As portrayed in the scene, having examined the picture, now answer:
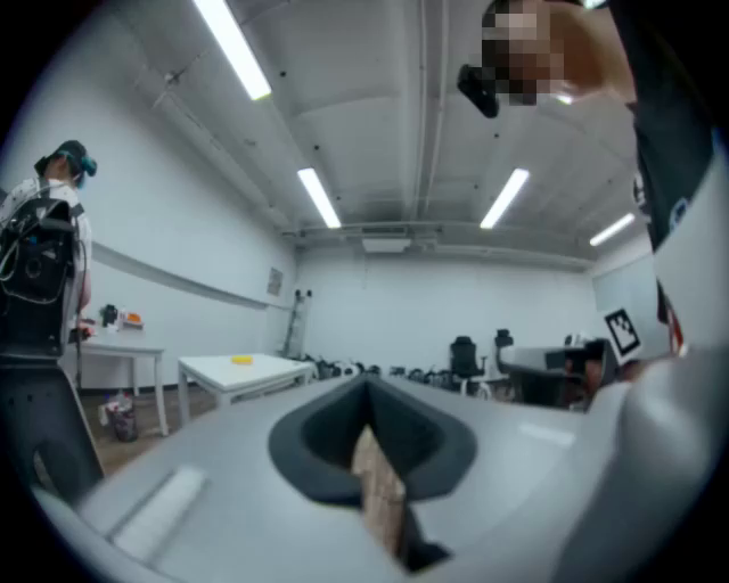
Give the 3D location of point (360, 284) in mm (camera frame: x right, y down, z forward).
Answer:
(-129, -174, 3939)

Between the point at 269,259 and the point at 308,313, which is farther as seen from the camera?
the point at 308,313

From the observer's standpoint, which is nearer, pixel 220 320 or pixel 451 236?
pixel 220 320

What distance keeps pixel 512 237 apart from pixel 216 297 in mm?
6286

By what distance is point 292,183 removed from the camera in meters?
2.49

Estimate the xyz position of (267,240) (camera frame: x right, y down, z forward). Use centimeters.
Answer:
(-198.9, -102.5, 310.5)

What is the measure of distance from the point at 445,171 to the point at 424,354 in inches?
136.47

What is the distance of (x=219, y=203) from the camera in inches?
75.57

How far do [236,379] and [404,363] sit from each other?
3283mm

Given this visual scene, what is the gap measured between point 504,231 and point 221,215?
579.7 centimetres

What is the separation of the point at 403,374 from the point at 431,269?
2.34 metres

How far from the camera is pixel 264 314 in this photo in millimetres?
3266

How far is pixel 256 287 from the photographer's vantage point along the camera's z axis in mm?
2930

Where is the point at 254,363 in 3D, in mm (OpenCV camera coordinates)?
(-827, 537, 1091)

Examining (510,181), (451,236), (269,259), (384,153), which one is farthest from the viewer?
(451,236)

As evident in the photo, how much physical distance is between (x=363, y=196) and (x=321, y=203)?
985 millimetres

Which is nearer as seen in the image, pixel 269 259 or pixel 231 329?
pixel 231 329

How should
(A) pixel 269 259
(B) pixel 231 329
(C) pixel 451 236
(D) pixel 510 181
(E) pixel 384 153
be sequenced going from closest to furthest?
(D) pixel 510 181 < (E) pixel 384 153 < (B) pixel 231 329 < (A) pixel 269 259 < (C) pixel 451 236

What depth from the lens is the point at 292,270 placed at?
13.367 feet

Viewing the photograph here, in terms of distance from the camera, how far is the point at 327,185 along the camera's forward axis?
262.8cm

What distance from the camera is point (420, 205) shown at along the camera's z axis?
305.7cm

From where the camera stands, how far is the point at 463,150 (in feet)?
6.16

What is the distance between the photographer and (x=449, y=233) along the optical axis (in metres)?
3.75
